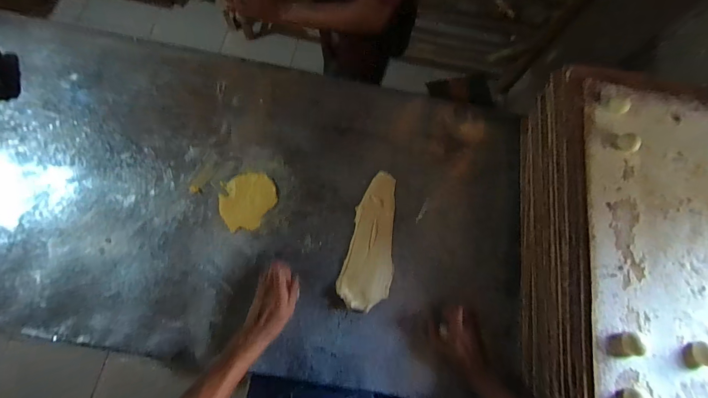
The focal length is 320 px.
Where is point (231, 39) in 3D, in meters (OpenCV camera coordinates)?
(-0.688, -0.898, 1.778)

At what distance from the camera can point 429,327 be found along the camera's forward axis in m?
0.600

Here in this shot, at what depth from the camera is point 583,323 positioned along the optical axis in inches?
18.96

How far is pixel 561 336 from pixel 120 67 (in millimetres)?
1007

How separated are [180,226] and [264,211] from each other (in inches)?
6.43

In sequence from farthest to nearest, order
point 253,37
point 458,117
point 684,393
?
point 253,37 > point 458,117 > point 684,393

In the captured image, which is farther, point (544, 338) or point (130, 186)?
point (130, 186)

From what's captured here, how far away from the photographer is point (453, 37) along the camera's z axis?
1.933m

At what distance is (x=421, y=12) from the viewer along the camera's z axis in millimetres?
1990

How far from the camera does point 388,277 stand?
612 millimetres

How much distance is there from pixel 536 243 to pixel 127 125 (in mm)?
855

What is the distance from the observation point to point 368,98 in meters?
0.744

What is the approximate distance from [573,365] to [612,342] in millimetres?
66

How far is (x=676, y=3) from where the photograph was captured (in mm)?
987

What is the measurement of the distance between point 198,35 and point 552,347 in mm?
2258

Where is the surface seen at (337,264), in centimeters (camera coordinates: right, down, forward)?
(-3.2, 12.9, 61.8)

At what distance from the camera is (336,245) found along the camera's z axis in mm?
629

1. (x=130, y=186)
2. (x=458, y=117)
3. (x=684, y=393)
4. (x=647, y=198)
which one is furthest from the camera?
(x=458, y=117)

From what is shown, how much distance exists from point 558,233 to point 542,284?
9.8 centimetres

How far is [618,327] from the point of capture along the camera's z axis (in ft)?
1.545

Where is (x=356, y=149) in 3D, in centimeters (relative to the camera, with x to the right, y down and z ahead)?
(0.5, -10.8, 68.5)

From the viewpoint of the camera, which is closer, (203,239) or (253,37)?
(203,239)

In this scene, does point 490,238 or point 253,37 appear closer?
point 490,238
